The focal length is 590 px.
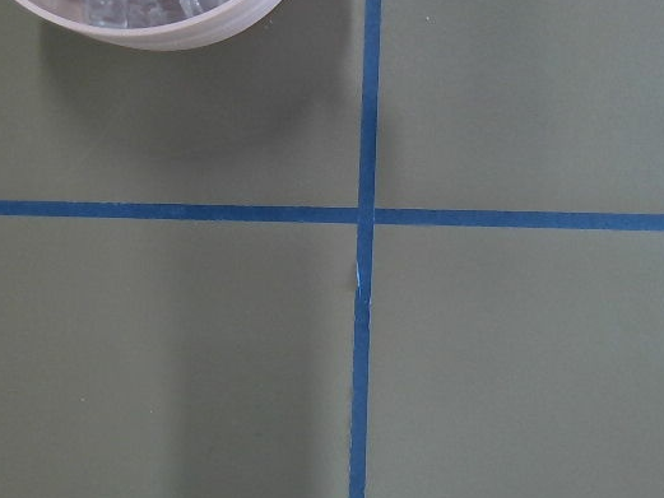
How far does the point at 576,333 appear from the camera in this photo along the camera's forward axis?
360 millimetres

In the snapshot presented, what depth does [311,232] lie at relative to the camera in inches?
14.73

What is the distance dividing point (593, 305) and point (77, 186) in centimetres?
33.6

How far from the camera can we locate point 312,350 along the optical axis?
0.372 meters

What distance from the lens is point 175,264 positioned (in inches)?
14.98

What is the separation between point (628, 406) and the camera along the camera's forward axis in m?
0.356

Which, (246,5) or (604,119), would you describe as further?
(604,119)

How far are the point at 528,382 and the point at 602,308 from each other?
0.064 meters

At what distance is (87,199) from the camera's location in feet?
1.268

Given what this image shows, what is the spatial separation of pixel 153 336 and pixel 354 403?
136mm

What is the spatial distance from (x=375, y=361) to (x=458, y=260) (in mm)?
81

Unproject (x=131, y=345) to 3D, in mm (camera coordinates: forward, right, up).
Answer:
(381, -129, -63)

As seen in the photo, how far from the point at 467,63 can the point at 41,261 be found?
0.303 metres

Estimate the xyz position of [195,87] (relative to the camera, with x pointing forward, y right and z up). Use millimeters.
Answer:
(383, -89, 105)

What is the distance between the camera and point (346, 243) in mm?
372

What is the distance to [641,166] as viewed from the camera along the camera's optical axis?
0.359 m

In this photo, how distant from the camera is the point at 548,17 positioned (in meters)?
0.366

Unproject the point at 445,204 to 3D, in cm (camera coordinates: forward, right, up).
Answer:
(36.8, 7.1, 2.8)

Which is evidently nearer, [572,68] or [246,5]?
[246,5]

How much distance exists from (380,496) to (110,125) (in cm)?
29.4

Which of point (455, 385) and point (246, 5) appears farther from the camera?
point (455, 385)
